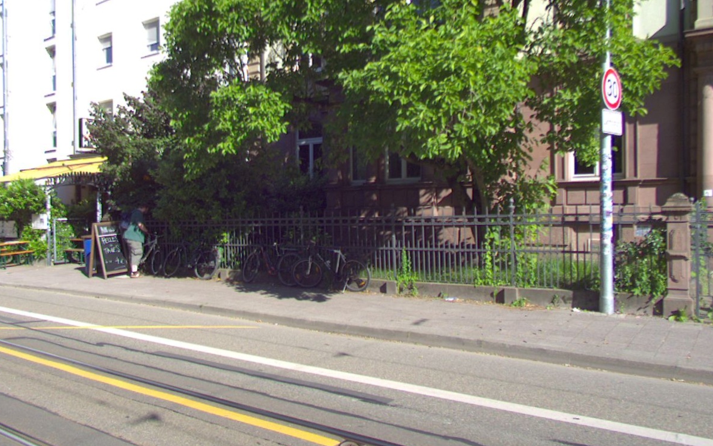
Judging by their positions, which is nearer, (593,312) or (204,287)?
(593,312)

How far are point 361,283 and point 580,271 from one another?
159 inches

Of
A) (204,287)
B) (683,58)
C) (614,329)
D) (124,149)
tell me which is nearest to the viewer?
(614,329)

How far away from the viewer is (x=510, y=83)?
801 cm

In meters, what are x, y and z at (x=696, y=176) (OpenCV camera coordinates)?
(7.25, -0.98, 14.09)

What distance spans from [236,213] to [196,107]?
2.86 m

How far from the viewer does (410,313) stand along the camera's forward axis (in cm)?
948

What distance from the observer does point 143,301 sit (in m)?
11.1

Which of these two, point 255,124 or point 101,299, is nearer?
point 255,124

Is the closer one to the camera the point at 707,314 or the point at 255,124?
the point at 707,314

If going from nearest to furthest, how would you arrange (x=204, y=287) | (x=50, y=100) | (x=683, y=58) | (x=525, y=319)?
(x=525, y=319) < (x=683, y=58) < (x=204, y=287) < (x=50, y=100)

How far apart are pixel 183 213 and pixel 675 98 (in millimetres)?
11521

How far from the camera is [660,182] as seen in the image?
47.8 feet

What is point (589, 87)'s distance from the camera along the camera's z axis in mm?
9666

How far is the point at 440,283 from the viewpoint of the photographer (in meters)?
11.3

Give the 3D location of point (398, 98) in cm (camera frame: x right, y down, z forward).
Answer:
(60, -181, 912)

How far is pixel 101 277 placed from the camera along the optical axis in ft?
49.0

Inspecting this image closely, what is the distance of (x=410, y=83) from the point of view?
27.0ft

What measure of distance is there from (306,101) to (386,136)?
342 centimetres

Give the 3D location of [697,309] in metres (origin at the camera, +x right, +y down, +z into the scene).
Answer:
(4.59, 1.14, 8.93)

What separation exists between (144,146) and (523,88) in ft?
39.5

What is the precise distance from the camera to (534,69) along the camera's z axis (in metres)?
8.68

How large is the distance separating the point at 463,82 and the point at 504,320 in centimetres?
338
